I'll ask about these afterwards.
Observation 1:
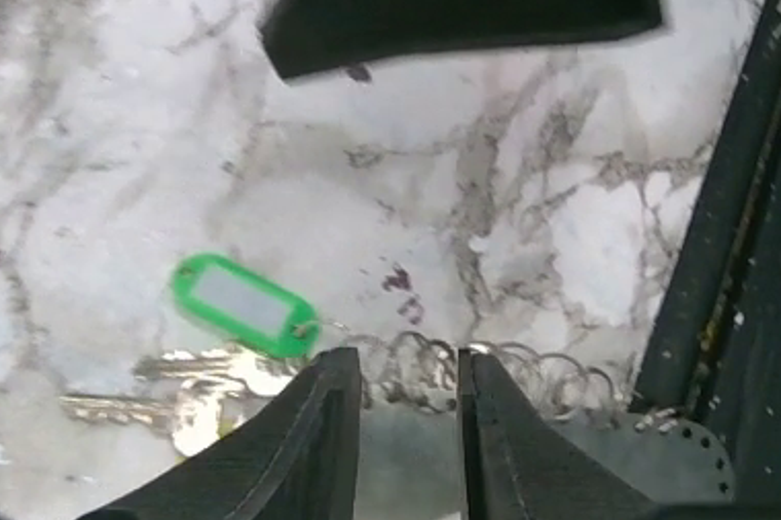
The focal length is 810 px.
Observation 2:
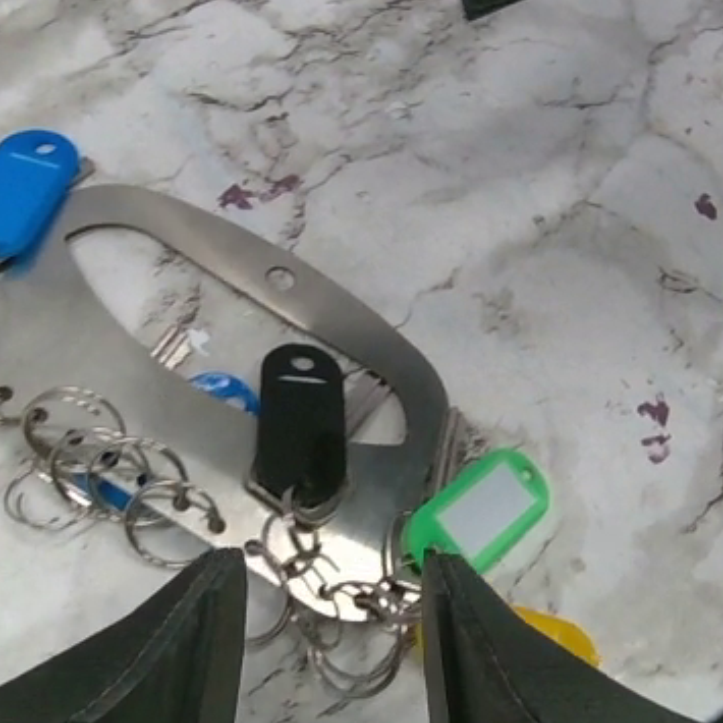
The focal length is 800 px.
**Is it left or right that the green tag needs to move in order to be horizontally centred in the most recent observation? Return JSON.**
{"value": "left"}

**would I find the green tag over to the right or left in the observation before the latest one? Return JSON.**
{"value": "left"}

